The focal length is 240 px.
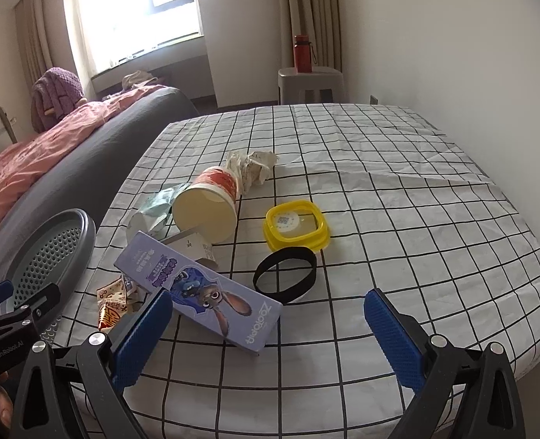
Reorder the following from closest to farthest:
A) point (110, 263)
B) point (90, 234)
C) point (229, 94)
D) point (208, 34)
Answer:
point (110, 263)
point (90, 234)
point (208, 34)
point (229, 94)

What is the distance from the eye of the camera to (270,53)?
5.208 ft

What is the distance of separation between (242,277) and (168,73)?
2465 millimetres

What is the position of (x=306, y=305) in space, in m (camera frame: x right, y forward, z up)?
(0.033, 0.202, -0.077)

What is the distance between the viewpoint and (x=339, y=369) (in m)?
0.155

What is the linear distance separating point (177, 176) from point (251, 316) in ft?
0.998

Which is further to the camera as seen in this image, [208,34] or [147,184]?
[208,34]

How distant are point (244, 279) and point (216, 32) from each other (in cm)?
202.3

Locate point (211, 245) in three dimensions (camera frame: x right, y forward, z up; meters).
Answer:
(-0.066, 0.263, -0.029)

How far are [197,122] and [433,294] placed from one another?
0.630 metres

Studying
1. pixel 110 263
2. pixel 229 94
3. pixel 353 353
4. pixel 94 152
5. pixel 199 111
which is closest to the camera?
pixel 353 353

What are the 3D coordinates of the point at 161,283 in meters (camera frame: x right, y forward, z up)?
(-0.088, 0.176, -0.052)

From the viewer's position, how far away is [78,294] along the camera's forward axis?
0.217m

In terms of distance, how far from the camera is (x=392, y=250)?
0.234m

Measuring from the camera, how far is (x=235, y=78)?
175.2cm

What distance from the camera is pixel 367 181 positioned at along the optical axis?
0.321 m

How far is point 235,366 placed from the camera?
0.166m

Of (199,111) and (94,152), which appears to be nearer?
(94,152)

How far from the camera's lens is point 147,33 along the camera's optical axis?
180.2cm

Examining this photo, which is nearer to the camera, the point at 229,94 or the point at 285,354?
the point at 285,354

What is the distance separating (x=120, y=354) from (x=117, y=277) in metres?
0.229

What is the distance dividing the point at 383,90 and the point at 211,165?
990 millimetres

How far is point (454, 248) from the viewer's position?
0.723ft
